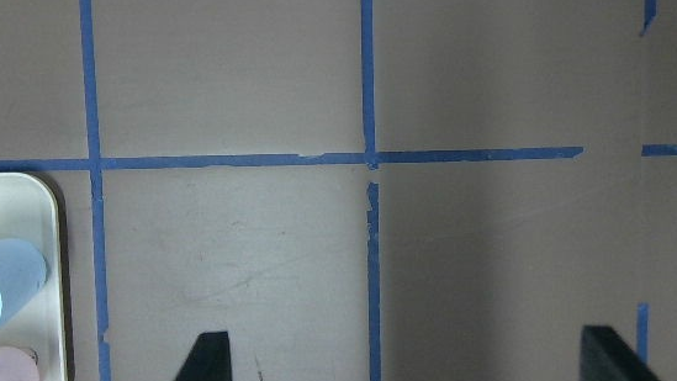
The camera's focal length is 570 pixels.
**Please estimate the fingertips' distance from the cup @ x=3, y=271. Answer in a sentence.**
I estimate 39.5 cm.

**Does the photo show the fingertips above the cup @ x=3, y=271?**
No.

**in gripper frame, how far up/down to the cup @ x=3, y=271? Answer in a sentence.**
Go 7.6 cm down.

